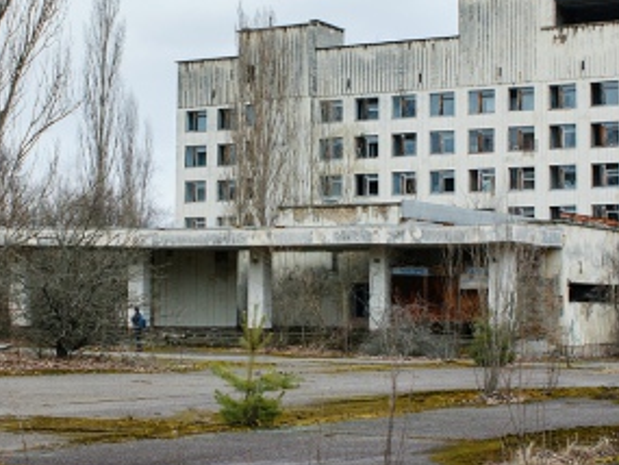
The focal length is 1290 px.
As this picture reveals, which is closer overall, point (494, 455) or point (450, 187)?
point (494, 455)

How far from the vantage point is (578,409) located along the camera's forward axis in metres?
18.3

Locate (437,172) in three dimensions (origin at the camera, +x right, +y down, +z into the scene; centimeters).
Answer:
(750, -349, 7542)

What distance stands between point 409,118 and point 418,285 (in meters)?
27.8

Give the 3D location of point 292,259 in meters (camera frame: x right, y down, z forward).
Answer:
(-0.69, 1.08, 51.74)

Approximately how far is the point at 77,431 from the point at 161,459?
9.79 ft

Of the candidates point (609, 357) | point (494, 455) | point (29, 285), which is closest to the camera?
point (494, 455)

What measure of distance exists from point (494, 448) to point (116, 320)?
20746 millimetres

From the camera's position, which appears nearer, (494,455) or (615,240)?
(494,455)

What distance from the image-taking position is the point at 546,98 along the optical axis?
7118 centimetres

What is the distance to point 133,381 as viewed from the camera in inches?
994

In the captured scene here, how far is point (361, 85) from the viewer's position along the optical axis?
7656cm

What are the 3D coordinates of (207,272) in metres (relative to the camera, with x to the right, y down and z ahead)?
(-4.48, 1.76, 57.10)

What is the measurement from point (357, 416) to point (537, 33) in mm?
56835

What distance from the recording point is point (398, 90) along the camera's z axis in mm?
75693

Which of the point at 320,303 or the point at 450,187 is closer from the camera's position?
the point at 320,303

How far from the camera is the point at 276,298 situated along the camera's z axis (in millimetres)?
51309

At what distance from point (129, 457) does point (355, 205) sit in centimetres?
3799

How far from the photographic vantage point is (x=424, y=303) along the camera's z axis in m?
46.4

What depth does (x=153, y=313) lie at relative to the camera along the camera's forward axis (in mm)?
50877

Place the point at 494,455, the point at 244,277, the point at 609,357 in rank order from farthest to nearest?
the point at 244,277 > the point at 609,357 > the point at 494,455

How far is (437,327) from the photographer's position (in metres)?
46.6

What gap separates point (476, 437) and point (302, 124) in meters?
63.6
